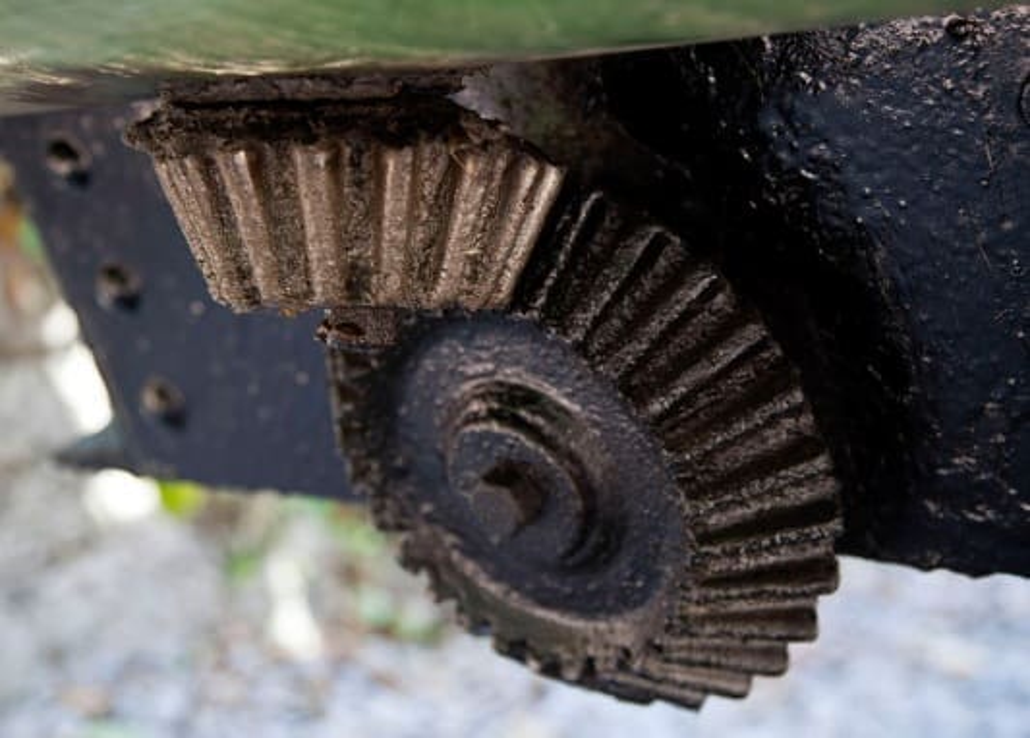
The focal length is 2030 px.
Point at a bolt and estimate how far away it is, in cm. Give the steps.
Position in the image: (505, 501)
Endpoints: (484, 528), (526, 470)
Apparent size = sqrt((526 - 484)**2 + (528 - 470)**2) = 72 px
True size ~ 1.9 cm
Depth = focal length * true size / apparent size = 2030 * 1.9 / 72 = 53.6 cm
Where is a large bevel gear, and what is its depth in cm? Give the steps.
Position in the image: (603, 466)
Endpoints: (391, 315), (812, 636)
Apparent size = sqrt((812 - 391)**2 + (636 - 315)**2) = 529 px
True size ~ 14.0 cm
Depth = focal length * true size / apparent size = 2030 * 14.0 / 529 = 53.7 cm
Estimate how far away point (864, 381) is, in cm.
52.9
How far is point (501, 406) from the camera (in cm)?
54.2
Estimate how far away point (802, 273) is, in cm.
52.3
